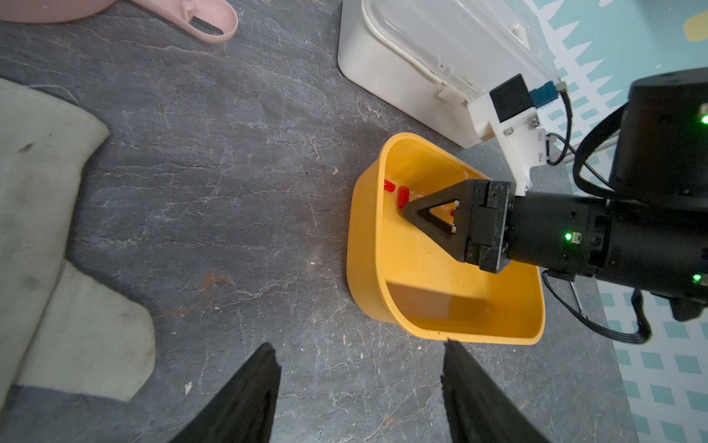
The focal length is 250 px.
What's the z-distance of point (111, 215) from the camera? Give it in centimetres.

15.4 centimetres

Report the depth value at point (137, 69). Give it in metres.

0.180 metres

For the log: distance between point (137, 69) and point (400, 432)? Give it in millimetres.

339 millimetres

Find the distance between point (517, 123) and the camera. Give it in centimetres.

20.1 centimetres

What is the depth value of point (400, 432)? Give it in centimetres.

22.3 centimetres

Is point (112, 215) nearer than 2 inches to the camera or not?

nope

